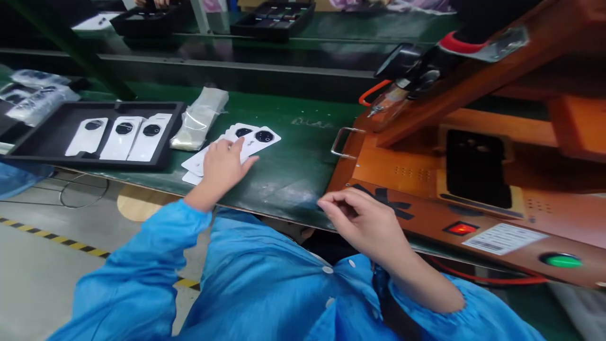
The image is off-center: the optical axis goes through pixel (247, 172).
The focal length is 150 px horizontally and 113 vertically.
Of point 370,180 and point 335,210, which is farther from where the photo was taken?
point 370,180

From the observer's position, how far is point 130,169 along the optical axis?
0.407 m

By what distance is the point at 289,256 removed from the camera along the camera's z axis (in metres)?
0.355

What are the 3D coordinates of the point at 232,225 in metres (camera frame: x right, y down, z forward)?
(-0.051, 0.233, 0.503)

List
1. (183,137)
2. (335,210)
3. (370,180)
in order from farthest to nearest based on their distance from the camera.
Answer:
(183,137) → (370,180) → (335,210)

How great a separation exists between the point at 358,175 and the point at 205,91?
0.519 metres

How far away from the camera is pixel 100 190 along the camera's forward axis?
124.2 cm

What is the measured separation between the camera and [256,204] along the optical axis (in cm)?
35.7

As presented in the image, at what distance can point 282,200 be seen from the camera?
350 mm

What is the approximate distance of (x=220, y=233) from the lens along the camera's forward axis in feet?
1.582

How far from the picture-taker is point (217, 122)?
46.3 centimetres

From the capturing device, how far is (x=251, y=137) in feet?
1.389

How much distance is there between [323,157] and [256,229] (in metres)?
0.336

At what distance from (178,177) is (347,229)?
0.366 m

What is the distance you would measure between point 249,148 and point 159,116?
305 millimetres

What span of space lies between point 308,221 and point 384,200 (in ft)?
0.480

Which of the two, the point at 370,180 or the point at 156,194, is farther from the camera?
the point at 156,194

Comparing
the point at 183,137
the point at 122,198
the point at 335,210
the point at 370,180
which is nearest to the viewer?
the point at 335,210

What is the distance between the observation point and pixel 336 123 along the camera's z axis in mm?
447

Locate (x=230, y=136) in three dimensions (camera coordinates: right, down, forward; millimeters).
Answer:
(-47, -133, 425)

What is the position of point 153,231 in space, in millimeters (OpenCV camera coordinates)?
(-153, 127, 247)

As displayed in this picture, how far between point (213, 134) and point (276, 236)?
1.380 feet

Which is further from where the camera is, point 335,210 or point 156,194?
point 156,194
